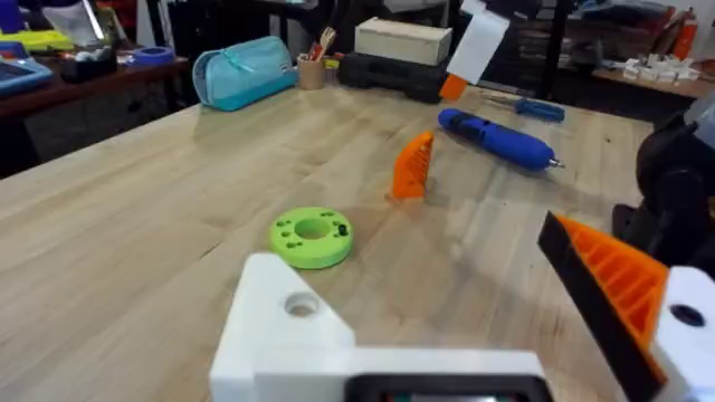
required jaw opening for the teal case (metres): 0.102
the blue screwdriver at 507,143 width across (metres): 0.042
depth order the blue screwdriver at 507,143 vs the teal case - farther: teal case
the blue screwdriver at 507,143 longest visible dimension (metres): 0.217
